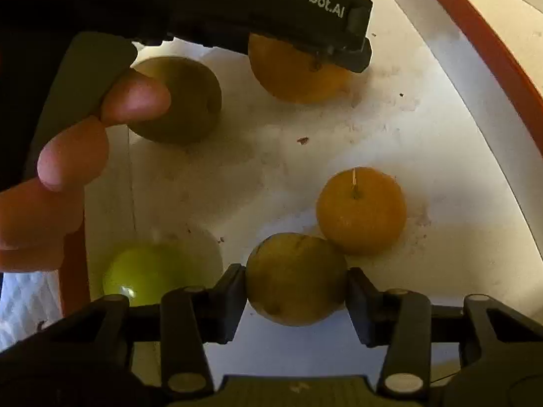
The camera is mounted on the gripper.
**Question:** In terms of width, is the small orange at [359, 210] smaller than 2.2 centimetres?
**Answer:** No

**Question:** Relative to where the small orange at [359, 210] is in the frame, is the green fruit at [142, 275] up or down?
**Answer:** Down

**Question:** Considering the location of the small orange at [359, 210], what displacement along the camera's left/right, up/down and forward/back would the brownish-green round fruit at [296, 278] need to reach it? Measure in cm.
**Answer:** Right by 2.8 centimetres, up by 1.9 centimetres and forward by 4.4 centimetres

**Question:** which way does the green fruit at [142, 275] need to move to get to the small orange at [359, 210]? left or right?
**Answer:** Right

